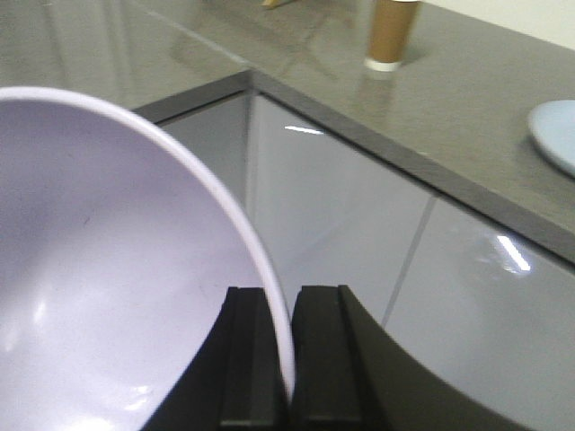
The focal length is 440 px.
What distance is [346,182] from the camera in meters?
0.782

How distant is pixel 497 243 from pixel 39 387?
613mm

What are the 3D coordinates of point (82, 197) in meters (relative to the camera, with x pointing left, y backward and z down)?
(0.068, -0.147, -0.001)

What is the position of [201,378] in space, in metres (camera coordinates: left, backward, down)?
(0.015, -0.078, 0.032)

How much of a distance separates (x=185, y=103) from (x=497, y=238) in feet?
1.774

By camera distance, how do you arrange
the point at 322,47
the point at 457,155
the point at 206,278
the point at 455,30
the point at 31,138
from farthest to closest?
the point at 455,30 > the point at 322,47 > the point at 457,155 > the point at 206,278 > the point at 31,138

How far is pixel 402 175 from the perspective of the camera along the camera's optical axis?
689 millimetres

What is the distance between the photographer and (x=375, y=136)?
68.8 centimetres

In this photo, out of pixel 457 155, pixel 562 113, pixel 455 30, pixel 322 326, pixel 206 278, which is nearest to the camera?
pixel 322 326

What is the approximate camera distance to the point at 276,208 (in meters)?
0.979

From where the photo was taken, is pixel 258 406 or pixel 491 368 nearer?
pixel 258 406

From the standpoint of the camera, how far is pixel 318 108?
29.49 inches

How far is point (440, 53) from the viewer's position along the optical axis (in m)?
0.913

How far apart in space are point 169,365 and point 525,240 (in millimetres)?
570

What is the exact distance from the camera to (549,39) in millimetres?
999

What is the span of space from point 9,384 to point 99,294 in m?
0.040

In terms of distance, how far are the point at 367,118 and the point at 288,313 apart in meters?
0.639

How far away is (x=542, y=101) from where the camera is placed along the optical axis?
0.777 meters

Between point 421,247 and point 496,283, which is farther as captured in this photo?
point 421,247

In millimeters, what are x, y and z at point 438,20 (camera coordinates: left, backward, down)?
(-370, -1069, -437)

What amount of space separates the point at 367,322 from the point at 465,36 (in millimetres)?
1060

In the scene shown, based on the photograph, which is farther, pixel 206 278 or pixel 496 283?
pixel 496 283

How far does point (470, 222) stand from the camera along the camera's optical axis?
0.641 m
